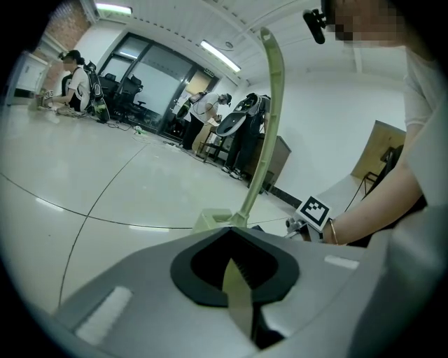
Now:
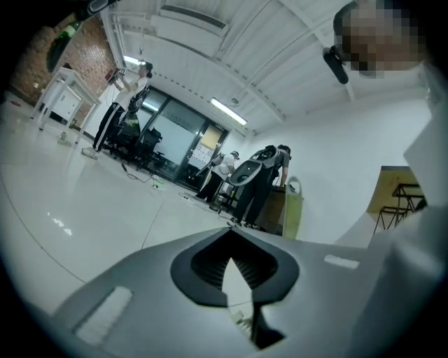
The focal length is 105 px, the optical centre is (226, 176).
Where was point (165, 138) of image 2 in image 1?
[146, 86]
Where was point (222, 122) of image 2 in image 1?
[212, 67]
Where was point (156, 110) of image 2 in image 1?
[135, 57]
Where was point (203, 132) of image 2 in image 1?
[189, 79]
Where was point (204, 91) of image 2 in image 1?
[193, 34]
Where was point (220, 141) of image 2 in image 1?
[208, 89]
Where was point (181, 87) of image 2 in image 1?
[166, 30]
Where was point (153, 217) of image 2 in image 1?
[135, 153]
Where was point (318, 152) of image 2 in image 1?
[312, 109]
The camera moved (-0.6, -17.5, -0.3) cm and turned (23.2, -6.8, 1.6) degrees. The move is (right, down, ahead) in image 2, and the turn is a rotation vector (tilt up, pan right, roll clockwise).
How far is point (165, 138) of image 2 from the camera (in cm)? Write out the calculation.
Same point in image 1: (146, 86)
Lens distortion: too large to triangulate
Depth by eye ~ 302.3 cm
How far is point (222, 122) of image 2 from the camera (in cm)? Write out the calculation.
Same point in image 1: (212, 67)
Lens distortion: too large to triangulate
Depth by eye ~ 362.0 cm
